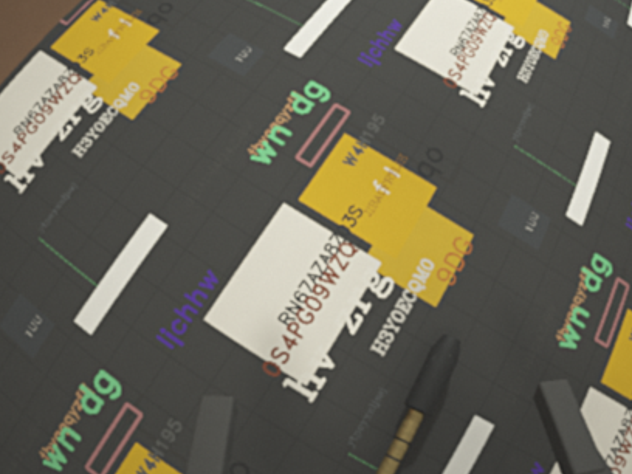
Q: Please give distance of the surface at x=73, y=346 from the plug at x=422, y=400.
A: Approximately 138 millimeters.
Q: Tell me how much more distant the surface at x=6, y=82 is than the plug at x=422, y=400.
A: 42 millimeters more distance.
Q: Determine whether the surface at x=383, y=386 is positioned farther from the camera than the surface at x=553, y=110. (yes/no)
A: no
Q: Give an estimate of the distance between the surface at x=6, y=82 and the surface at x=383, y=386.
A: It's about 232 millimeters.
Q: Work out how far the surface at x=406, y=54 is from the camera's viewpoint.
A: 235 millimeters.
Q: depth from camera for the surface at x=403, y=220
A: Looks like 209 millimeters.
